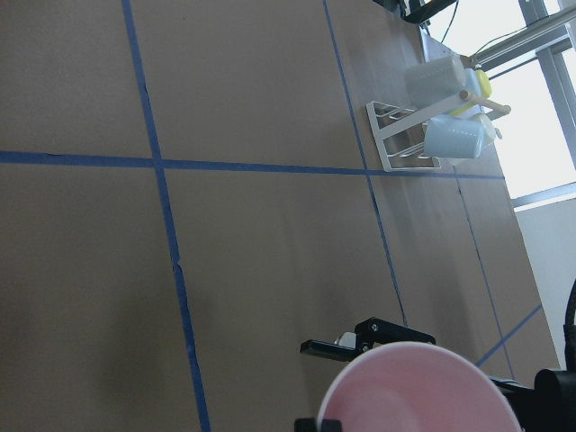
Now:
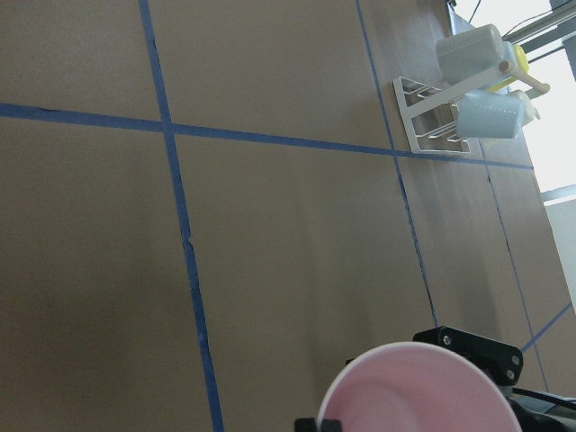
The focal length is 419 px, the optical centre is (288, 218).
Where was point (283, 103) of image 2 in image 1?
[262, 134]
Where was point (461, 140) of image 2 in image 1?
[431, 157]
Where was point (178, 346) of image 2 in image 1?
[170, 357]
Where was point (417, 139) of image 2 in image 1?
[388, 159]
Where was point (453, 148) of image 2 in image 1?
[424, 164]
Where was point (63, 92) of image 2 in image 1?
[66, 138]
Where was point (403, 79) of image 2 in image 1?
[376, 103]
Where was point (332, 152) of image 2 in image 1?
[308, 175]
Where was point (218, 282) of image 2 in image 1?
[204, 299]
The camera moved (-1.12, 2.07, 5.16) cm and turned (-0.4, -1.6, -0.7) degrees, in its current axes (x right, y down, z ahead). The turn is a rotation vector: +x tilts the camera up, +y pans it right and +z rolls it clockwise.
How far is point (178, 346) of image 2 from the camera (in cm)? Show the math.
Same point in image 1: (170, 357)
Lens distortion: small
With the camera's turn undone = (170, 357) rotated by (0.4, 1.6, 0.7) degrees = (181, 351)
Shift in y = 351 - 346 = 5 px, too small to triangulate
Estimated depth: about 33.1 cm
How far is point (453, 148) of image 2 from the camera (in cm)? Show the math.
Same point in image 1: (424, 164)
Lens distortion: small
With the camera's turn undone = (424, 164) rotated by (0.4, 1.6, 0.7) degrees = (438, 162)
Shift in x = 438 - 453 = -15 px
Pixels from centre = 438 - 288 = 150 px
Depth = (focal length * move right - pixels from centre * move ahead) / shift = (419 * (-1.12) - 150 * 5.16) / (-15) = (-469.28 - 774) / (-15) = -1243.28 / (-15) = 82.9 cm
